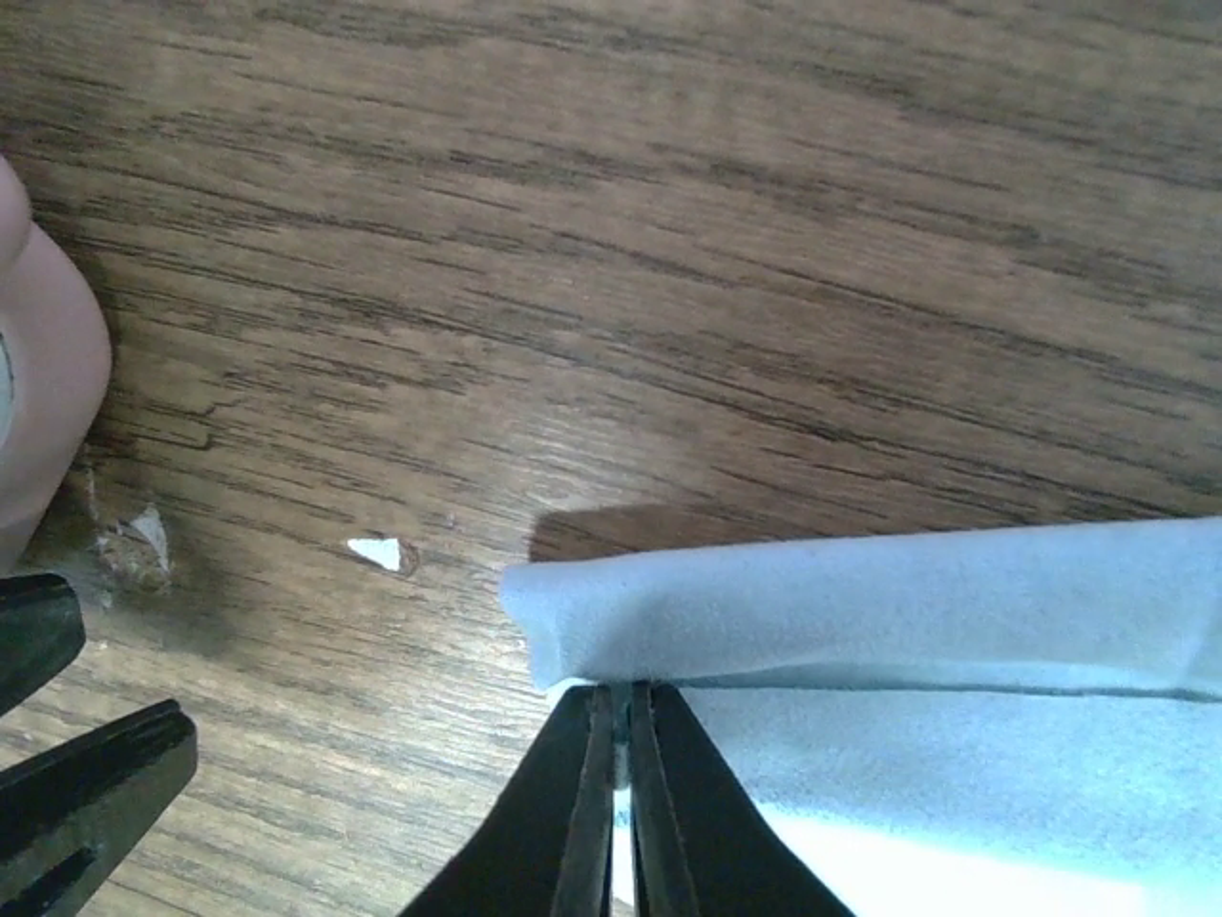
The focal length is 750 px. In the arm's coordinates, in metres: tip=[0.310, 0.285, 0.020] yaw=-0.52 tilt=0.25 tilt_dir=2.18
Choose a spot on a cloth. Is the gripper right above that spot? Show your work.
Cloth: pixel (974, 717)
Spot straight below the gripper: (629, 701)
Gap right in the picture ≈ 0.042 m
Gap up in the picture ≈ 0.007 m (as if seen from straight overhead; perspective puts the point's pixel below the landing spot)
Picture right, in the arm's axes = (cos(yaw), sin(yaw)) = (cos(-0.52), sin(-0.52)) = (0.868, -0.497)
Picture up, in the arm's axes = (-sin(yaw), cos(yaw)) = (0.497, 0.868)
Move = gap right × picture right + gap up × picture up = 0.042 × (0.868, -0.497) + 0.007 × (0.497, 0.868) = (0.040, -0.015) m
New position = tip + move = (0.310, 0.285) + (0.040, -0.015) = (0.350, 0.270) m
Length of the move = √(0.040² + (-0.015)²) = 0.043 m
Lined up (within 0.02 m)? 0.043 ≥ 0.02, so no
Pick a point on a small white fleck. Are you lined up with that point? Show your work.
Small white fleck: pixel (384, 553)
Spot straight below the gripper: (629, 701)
Gap right in the picture ≈ -0.034 m
Gap up in the picture ≈ 0.019 m
Picture right, in the arm's axes = (cos(yaw), sin(yaw)) = (cos(-0.52), sin(-0.52)) = (0.868, -0.497)
Picture up, in the arm's axes = (-sin(yaw), cos(yaw)) = (0.497, 0.868)
Move = gap right × picture right + gap up × picture up = -0.034 × (0.868, -0.497) + 0.019 × (0.497, 0.868) = (-0.020, 0.033) m
New position = tip + move = (0.310, 0.285) + (-0.020, 0.033) = (0.290, 0.318) m
Length of the move = √((-0.020)² + 0.033²) = 0.039 m
Lined up (within 0.02 m)? 0.039 ≥ 0.02, so no
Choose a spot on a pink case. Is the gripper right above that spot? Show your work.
Pink case: pixel (52, 329)
Spot straight below the gripper: (629, 701)
Gap right in the picture ≈ -0.071 m
Gap up in the picture ≈ 0.049 m
Picture right, in the arm's axes = (cos(yaw), sin(yaw)) = (cos(-0.52), sin(-0.52)) = (0.868, -0.497)
Picture up, in the arm's axes = (-sin(yaw), cos(yaw)) = (0.497, 0.868)
Move = gap right × picture right + gap up × picture up = -0.071 × (0.868, -0.497) + 0.049 × (0.497, 0.868) = (-0.037, 0.078) m
New position = tip + move = (0.310, 0.285) + (-0.037, 0.078) = (0.273, 0.363) m
Length of the move = √((-0.037)² + 0.078²) = 0.086 m
Lined up (within 0.02 m)? 0.086 ≥ 0.02, so no
